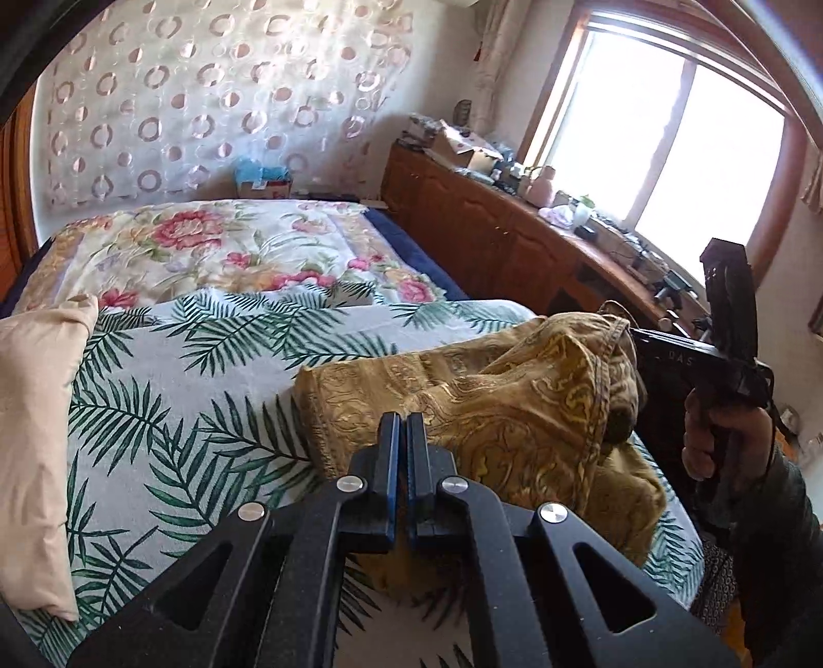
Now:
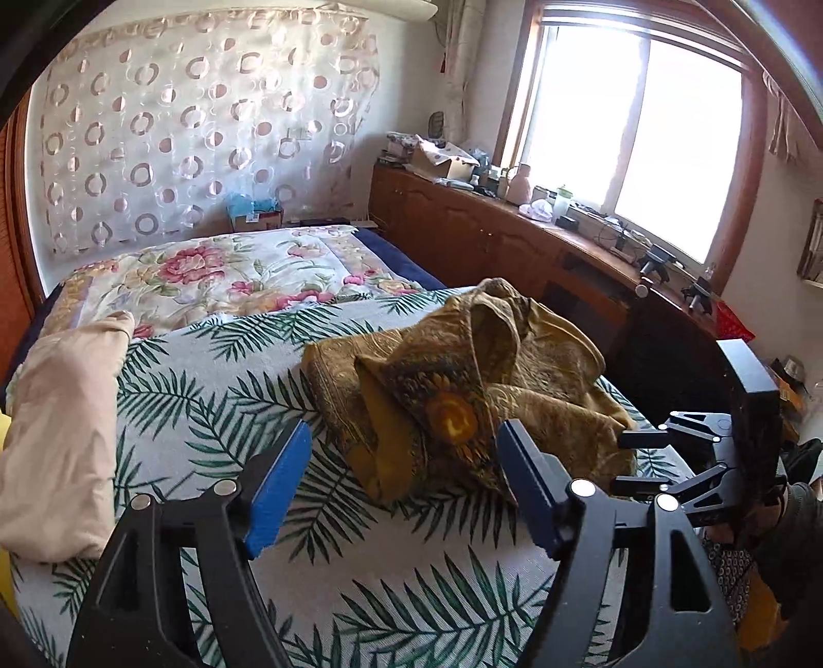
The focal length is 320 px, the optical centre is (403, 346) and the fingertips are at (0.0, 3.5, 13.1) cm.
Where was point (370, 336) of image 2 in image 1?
[382, 361]
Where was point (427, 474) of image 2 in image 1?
[443, 559]
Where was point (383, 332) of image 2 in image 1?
[399, 356]
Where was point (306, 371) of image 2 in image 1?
[300, 405]
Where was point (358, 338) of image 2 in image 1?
[367, 363]
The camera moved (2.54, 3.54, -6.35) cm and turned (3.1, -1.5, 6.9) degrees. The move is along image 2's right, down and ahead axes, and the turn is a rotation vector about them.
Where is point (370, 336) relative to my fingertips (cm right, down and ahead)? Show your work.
In image 1: (382, 361)
Lens distortion: small
Corrected for the turn = (382, 361) rotated by (-3.1, 1.5, -6.9) degrees = (393, 380)
Shift in y = 380 - 336 = 44 px
Pixels from centre = 380 - 346 = 34 px
Depth = (focal length * move down - pixels from centre * move ahead) / shift = (320 * 3.54 - 34 * (-6.35)) / 44 = (1132.8 - (-215.9)) / 44 = 1348.7 / 44 = 30.7 cm
Right of the camera = (x - centre x) * depth / focal length = (370 - 403) * 30.7 / 320 = -3.2 cm
Down from the camera = (y - centre y) * depth / focal length = (336 - 346) * 30.7 / 320 = -1.0 cm
From the fingertips = (right, down, depth) - fingertips = (-3.2, -1.0, 30.7) - (0.0, 3.5, 13.1) = (-3.2, -4.5, 17.6) cm
Between the fingers? no
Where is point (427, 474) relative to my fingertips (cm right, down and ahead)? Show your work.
In image 1: (443, 559)
Lens distortion: too large to triangulate
Depth by eye ≈ 19.2 cm
Right of the camera ≈ 1.5 cm
Down from the camera ≈ 8.1 cm
From the fingertips = (right, down, depth) - fingertips = (1.5, 8.1, 19.2) - (0.0, 3.5, 13.1) = (1.5, 4.6, 6.1) cm
Between the fingers? no
